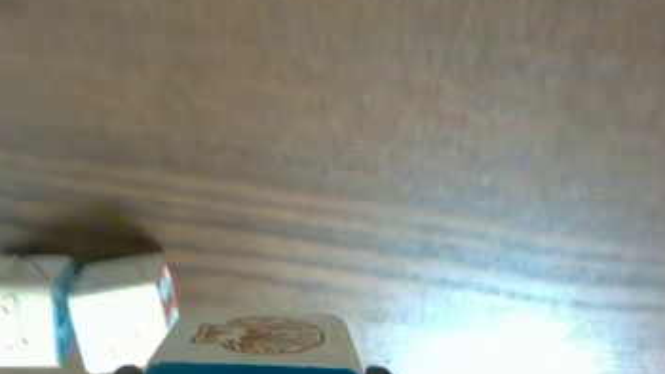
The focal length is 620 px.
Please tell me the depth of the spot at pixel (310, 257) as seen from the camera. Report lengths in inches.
9.2 in.
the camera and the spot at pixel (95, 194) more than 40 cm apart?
No.
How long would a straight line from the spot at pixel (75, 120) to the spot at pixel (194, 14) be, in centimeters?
5.7 cm.
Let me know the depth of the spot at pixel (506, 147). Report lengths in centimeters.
23.5 cm.
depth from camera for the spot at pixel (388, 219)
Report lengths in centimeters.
23.5 cm.
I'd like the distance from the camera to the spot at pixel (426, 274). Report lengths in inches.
9.6 in.
